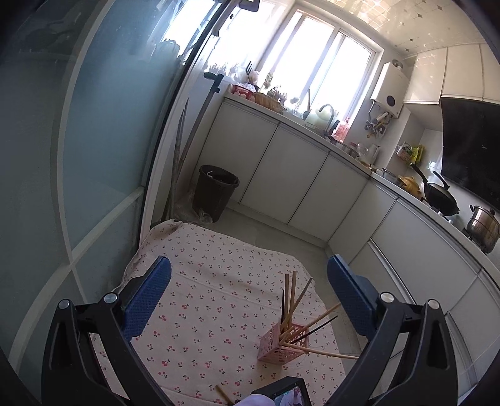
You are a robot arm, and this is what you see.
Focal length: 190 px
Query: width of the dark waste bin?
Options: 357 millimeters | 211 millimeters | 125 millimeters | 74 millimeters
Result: 211 millimeters
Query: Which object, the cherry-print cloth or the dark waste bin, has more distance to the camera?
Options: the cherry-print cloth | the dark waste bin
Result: the dark waste bin
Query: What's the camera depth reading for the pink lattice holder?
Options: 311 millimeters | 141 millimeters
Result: 311 millimeters
